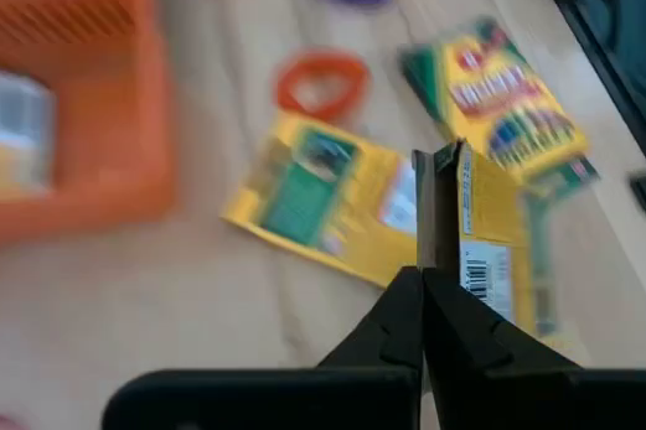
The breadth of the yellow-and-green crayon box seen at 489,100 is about 10 centimetres.
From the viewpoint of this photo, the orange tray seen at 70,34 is 20 centimetres away.
